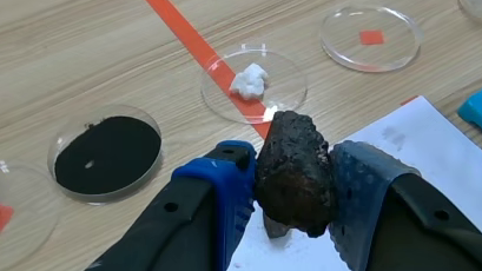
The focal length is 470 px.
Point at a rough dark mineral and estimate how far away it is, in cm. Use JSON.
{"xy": [295, 190], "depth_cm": 13.1}
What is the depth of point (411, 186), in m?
0.11
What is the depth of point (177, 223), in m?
0.10
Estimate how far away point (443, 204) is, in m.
0.10
